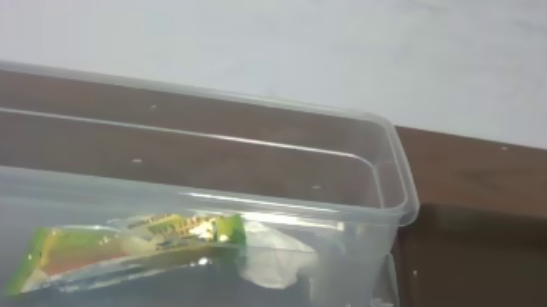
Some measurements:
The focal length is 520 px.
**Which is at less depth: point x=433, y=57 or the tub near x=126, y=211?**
The tub near x=126, y=211

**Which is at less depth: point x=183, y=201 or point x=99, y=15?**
Point x=183, y=201

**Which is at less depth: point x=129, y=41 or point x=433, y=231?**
Point x=433, y=231

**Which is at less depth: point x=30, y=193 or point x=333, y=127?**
Point x=30, y=193

